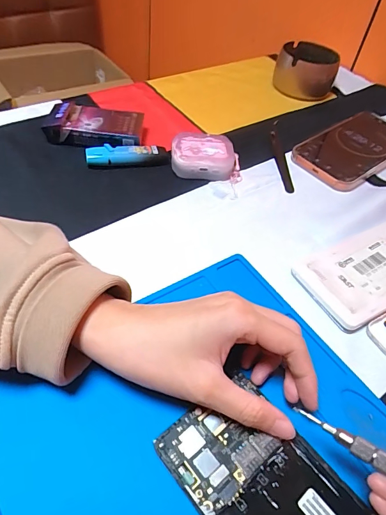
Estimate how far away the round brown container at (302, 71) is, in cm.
54.4
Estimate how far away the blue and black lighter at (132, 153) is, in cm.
39.3
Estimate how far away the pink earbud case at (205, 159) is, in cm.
39.1
